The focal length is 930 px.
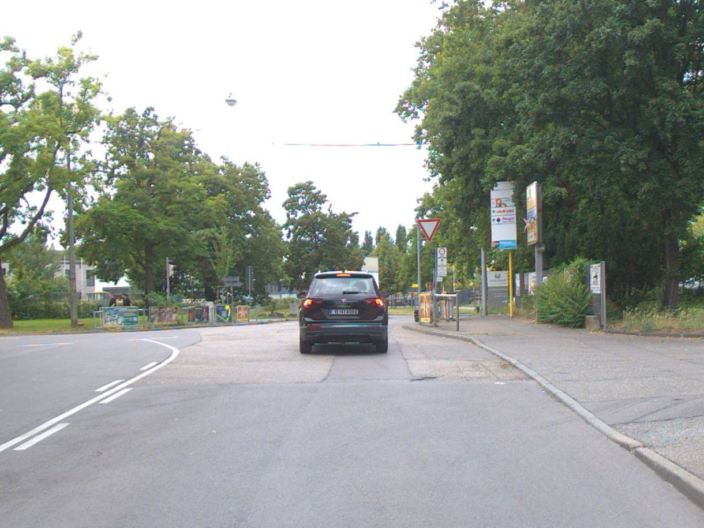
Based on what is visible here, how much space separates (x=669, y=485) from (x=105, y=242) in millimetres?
50252

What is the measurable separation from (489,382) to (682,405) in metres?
3.58

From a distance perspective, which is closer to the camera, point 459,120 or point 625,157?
point 625,157

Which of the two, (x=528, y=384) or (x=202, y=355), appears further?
(x=202, y=355)

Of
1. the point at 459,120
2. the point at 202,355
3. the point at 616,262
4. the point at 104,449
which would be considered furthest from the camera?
the point at 459,120

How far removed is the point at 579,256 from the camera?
26697mm

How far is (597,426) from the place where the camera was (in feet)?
31.1

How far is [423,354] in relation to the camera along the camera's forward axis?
18.4 m

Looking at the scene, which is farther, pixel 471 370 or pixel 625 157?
pixel 625 157

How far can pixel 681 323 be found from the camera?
69.3 feet

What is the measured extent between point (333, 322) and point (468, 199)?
23778mm

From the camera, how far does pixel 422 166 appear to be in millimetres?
46422

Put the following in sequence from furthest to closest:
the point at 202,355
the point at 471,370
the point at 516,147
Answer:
the point at 516,147
the point at 202,355
the point at 471,370

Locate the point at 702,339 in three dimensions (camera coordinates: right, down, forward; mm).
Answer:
(7310, 1504, 18976)

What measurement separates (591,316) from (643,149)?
416 centimetres

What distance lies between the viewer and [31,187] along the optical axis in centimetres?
4826

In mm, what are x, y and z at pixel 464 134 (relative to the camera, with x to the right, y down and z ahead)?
(4549, -5004, 37557)

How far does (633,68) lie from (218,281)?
171 ft

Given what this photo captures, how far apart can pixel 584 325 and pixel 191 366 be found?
11342 millimetres

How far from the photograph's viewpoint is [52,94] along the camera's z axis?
49.6 metres

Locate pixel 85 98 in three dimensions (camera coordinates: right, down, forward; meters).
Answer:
(-12.46, -7.36, 44.78)

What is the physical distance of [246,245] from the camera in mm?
72707

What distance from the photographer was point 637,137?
2196cm
